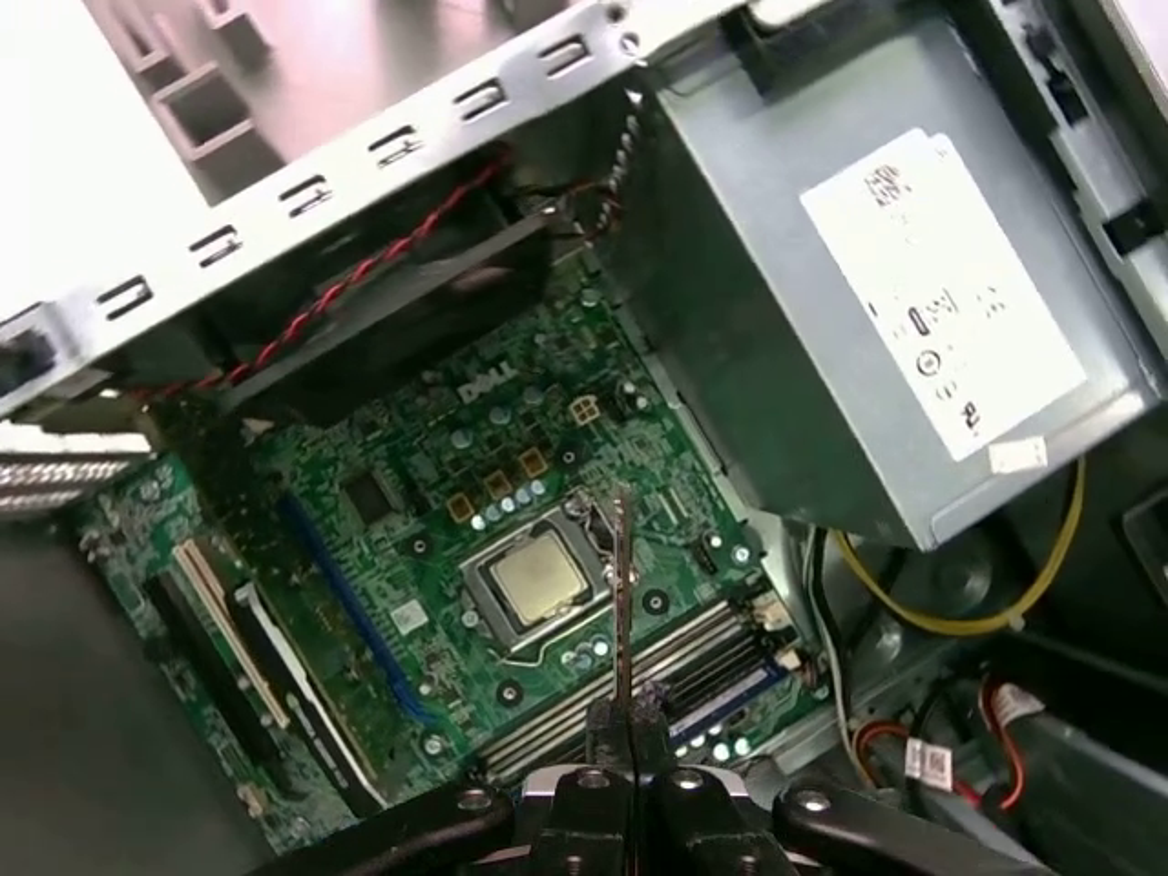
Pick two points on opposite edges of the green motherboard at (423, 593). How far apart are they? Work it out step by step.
True span ≈ 24.9 cm
Endpoints: (172, 684), (716, 488)
Span in the image = √((716 - 172)² + (684 - 488)²) = 578 px
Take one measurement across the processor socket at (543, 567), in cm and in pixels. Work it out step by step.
True span ≈ 4.5 cm
Endpoints: (522, 528), (571, 619)
Span in the image = √((571 - 522)² + (619 - 528)²) = 103 px
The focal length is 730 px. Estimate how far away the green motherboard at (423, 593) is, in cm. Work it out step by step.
Distance = focal length × true span / span in the image = 730 × 24.9 / 578 = 31.4 cm
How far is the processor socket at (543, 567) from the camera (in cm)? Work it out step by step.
Distance = focal length × true span / span in the image = 730 × 4.5 / 103 = 31.9 cm
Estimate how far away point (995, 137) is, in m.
0.186
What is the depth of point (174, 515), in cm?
30.7
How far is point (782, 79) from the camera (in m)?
0.180
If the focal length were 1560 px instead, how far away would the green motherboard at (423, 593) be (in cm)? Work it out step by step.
Distance = focal length × true span / span in the image = 1560 × 24.9 / 578 = 67.2 cm
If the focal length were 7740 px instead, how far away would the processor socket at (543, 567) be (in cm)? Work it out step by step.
Distance = focal length × true span / span in the image = 7740 × 4.5 / 103 = 338.2 cm
